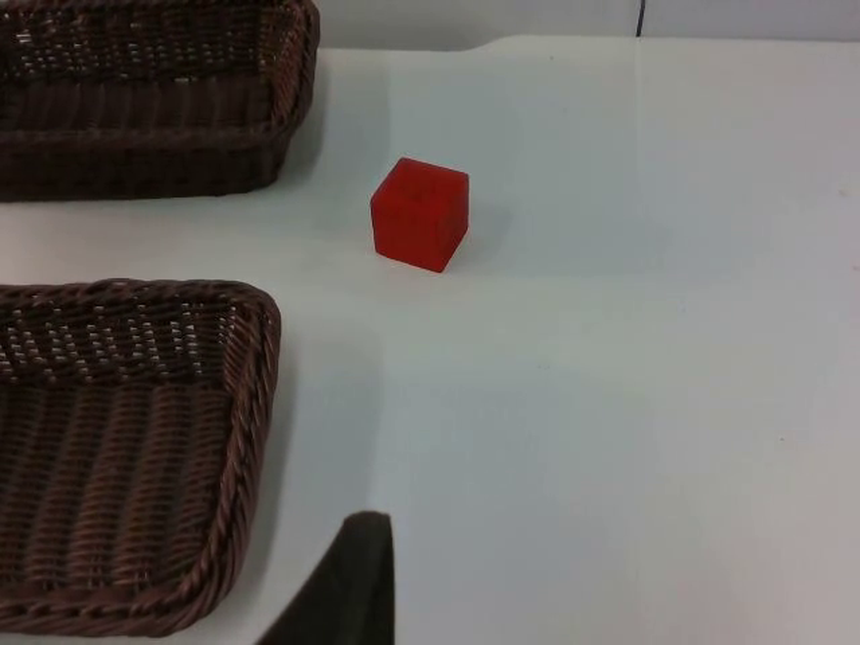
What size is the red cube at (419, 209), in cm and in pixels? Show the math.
Actual span ≈ 6.5 cm
Edge pixels: (406, 262), (431, 166)
Apparent span = √((431 − 406)² + (262 − 166)²) = 99 px
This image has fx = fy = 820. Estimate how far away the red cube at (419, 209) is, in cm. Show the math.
Distance from the camera = focal length × actual span / apparent span = 820 × 6.5 / 99 = 53.8 cm
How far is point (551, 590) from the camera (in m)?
0.397
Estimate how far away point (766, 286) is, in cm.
52.0
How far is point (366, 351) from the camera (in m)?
0.500
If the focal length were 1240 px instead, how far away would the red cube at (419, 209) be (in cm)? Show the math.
Distance from the camera = focal length × actual span / apparent span = 1240 × 6.5 / 99 = 81.4 cm
